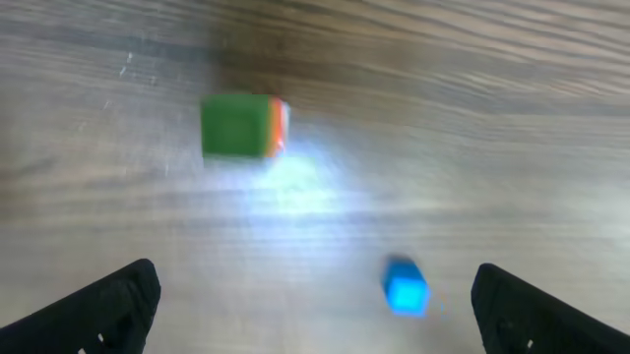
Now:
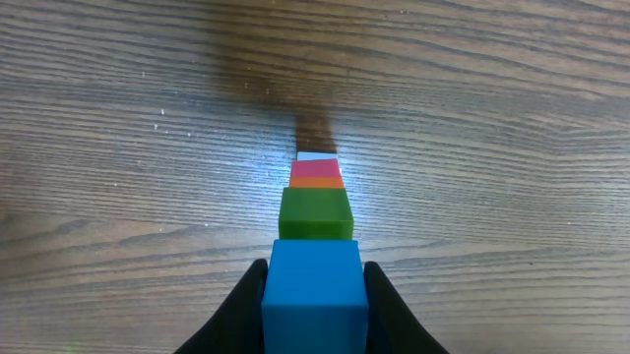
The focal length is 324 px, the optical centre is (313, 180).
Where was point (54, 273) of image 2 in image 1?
[20, 213]
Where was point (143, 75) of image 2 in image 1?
[114, 21]
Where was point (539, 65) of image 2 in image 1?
[470, 28]
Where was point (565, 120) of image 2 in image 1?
[497, 81]
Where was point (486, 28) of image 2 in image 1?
out of view
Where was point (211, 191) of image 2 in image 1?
[172, 135]
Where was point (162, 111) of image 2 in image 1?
[130, 55]
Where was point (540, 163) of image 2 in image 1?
[477, 122]
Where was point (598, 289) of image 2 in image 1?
[541, 253]
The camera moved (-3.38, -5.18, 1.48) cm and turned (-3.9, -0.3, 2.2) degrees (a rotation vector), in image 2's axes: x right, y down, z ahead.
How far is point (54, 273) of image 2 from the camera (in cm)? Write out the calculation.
Same point in image 1: (20, 213)
Lens distortion: small
Without the rotation = (20, 213) rotated by (3.9, 0.3, -2.2) degrees = (26, 202)
Parallax in y = 202 − 273 = -71 px
Pixels from centre = 202 − 180 = 22 px
Depth = (focal length × move down − pixels from centre × move ahead) / parallax = (324 × (-5.18) − 22 × 1.48) / (-71) = (-1678.32 − 32.56) / (-71) = -1710.88 / (-71) = 24.1 cm
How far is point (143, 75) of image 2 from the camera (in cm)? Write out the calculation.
Same point in image 1: (114, 21)
Lens distortion: small
Without the rotation = (114, 21) rotated by (3.9, 0.3, -2.2) degrees = (103, 1)
Parallax in y = 1 − 75 = -74 px
Pixels from centre = 1 − 180 = -179 px
Depth = (focal length × move down − pixels from centre × move ahead) / parallax = (324 × (-5.18) − (-179) × 1.48) / (-74) = (-1678.32 − (-264.92)) / (-74) = -1413.4 / (-74) = 19.1 cm
